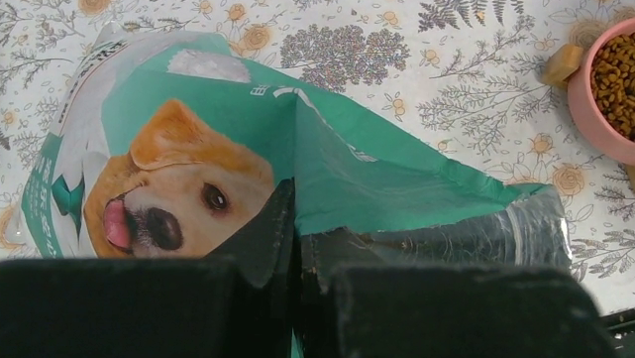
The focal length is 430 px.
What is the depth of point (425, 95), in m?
0.419
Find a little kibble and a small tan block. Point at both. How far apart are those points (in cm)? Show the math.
Little kibble: pixel (633, 52), depth ≈ 35.9 cm
Small tan block: pixel (566, 59), depth ≈ 36.7 cm
Gap across the image ≈ 5.3 cm
Depth gap = 36.7 − 35.9 = 0.8 cm
Straight-line distance = √(gap across the image² + depth gap²) = √(5.3² + 0.8²) = 5.4 cm
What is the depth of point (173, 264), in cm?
3.4
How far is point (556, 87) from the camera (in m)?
0.405
